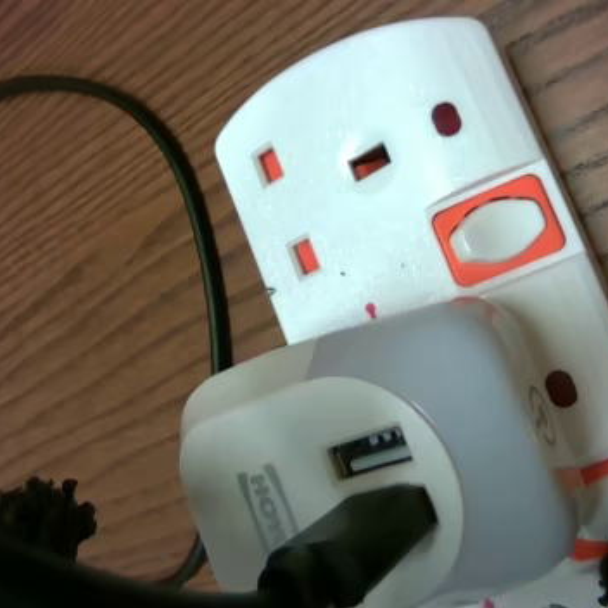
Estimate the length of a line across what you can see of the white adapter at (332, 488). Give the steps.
Real size ≈ 6.3 cm
Edges: (198, 528), (555, 423)
Apparent size = √((555 - 198)² + (528 - 423)²) = 372 px
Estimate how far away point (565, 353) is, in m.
0.102
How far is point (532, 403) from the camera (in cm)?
8.2
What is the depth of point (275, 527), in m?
0.092
